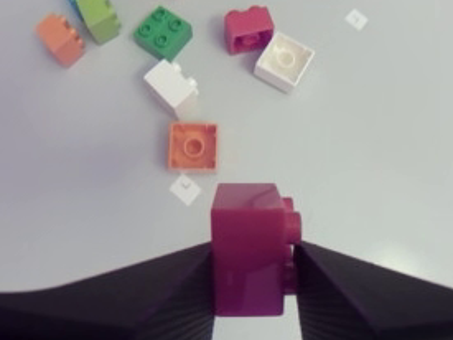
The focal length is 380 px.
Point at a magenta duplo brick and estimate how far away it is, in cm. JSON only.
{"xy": [252, 251], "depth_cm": 9.5}
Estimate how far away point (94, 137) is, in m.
0.257
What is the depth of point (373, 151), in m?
0.275
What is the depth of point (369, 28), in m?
0.296
